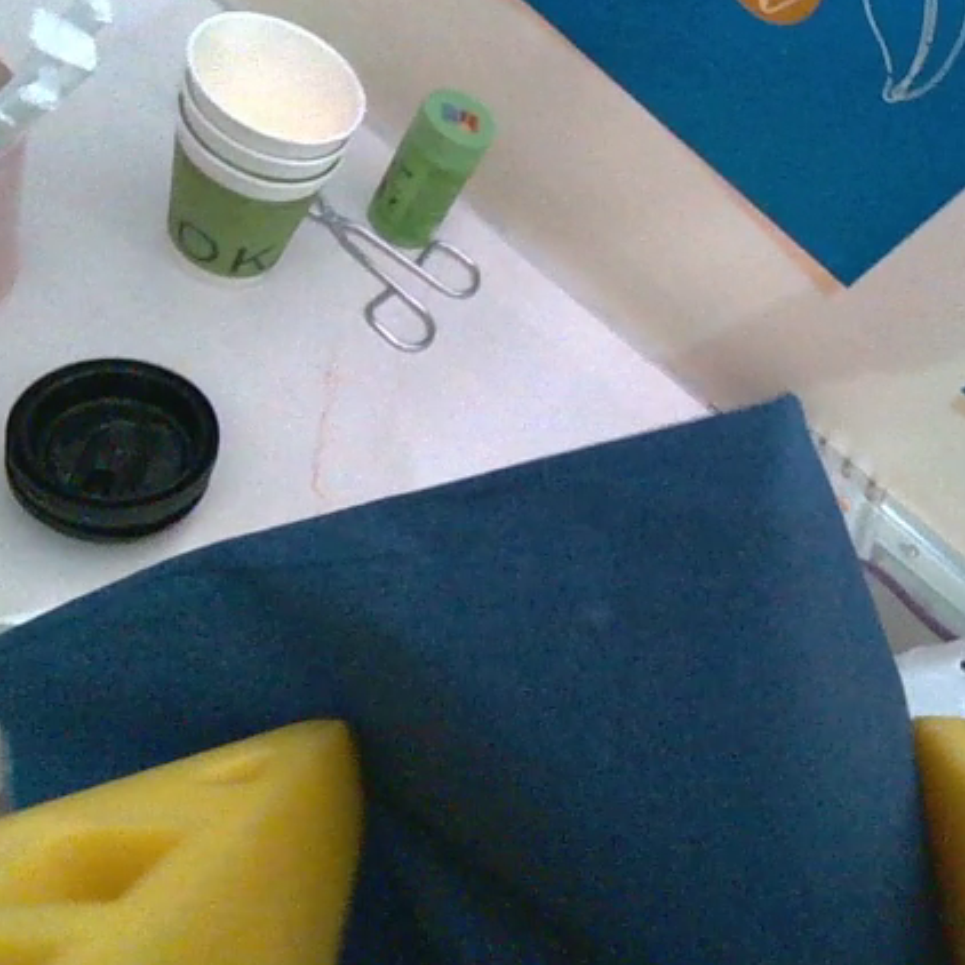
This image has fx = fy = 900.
- What width must the gripper clear to close on the slim green tube at <433, 163> in mm? Number only.
= 47
- What is the true length of the slim green tube at <433, 163>, not its size in pixels in mm? Number only.
= 113
- From the camera's point of view, is the slim green tube at <433, 163> or the dark blue fabric pouch at <570, 664> farther away?
= slim green tube
- Report the point-to-point distance between the dark blue fabric pouch at <570, 664> and the slim green tube at <433, 163>. Use mm. Number only.
= 544
